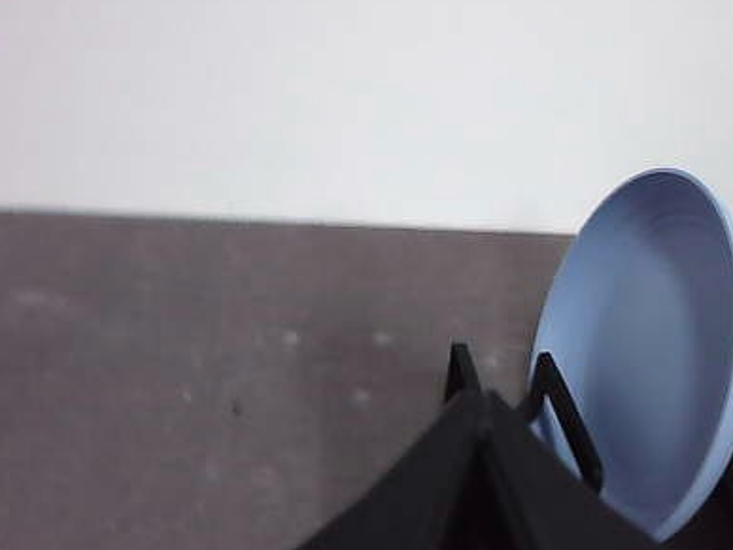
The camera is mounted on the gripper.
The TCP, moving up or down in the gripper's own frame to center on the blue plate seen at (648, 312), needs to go 12.6 cm down.
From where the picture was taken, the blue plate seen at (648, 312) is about 46.8 cm away.
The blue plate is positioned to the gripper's right.
